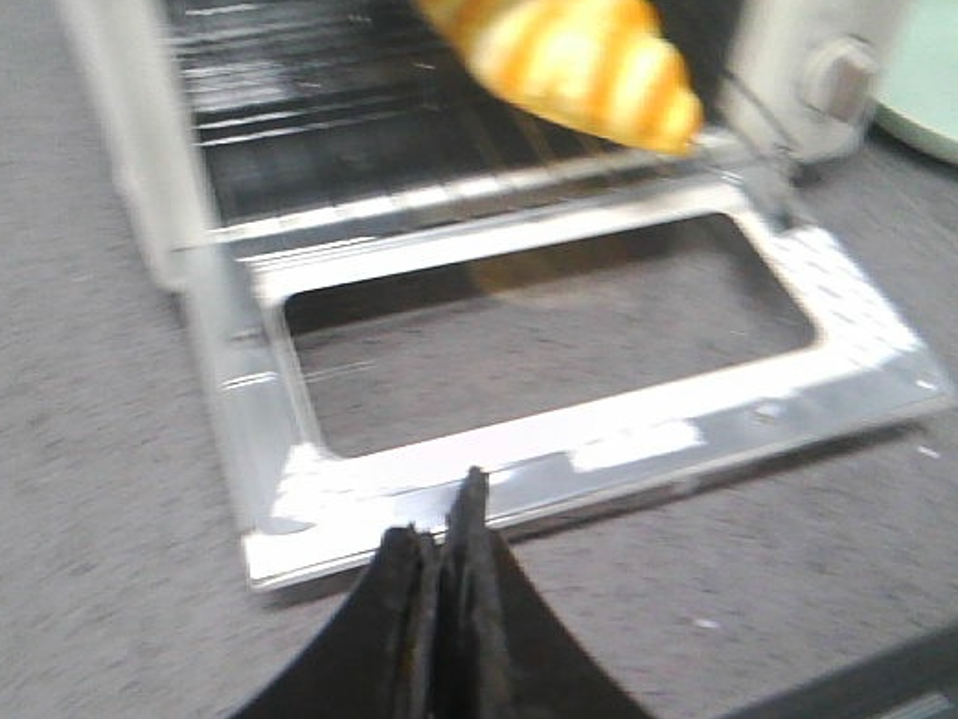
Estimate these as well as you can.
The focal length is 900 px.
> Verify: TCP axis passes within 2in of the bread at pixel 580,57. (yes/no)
No
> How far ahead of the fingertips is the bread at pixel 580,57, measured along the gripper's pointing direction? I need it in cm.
Approximately 28.6cm
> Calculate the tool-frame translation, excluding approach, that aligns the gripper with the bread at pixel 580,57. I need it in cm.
5.5cm to the right and 7.0cm up
